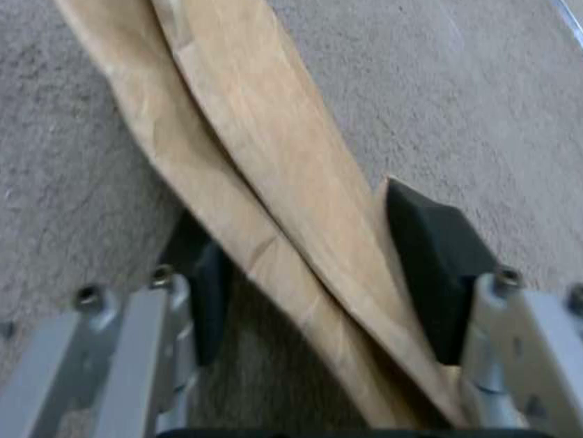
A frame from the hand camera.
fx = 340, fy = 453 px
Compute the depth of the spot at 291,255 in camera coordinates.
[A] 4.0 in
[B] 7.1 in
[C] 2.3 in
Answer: [A]
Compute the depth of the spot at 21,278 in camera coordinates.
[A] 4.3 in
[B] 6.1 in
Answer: [A]
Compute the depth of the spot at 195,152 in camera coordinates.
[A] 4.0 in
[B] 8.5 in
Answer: [A]
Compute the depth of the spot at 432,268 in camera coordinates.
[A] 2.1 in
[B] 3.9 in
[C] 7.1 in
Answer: [B]
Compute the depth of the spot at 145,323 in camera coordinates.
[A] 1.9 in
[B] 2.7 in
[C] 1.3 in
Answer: [B]
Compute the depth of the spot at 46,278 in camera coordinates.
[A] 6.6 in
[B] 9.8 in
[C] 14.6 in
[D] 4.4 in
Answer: [D]
